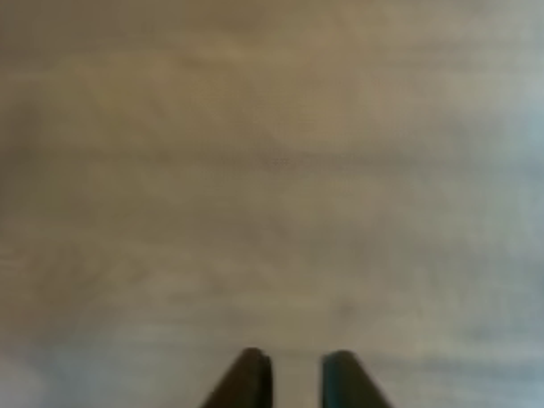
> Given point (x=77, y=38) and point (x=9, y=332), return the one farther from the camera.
point (x=9, y=332)
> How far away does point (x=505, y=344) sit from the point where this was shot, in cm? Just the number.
28.6
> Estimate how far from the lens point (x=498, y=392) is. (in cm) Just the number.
29.2
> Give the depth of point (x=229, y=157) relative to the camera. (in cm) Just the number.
38.2
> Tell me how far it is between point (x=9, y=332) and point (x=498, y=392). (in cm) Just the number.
47.8
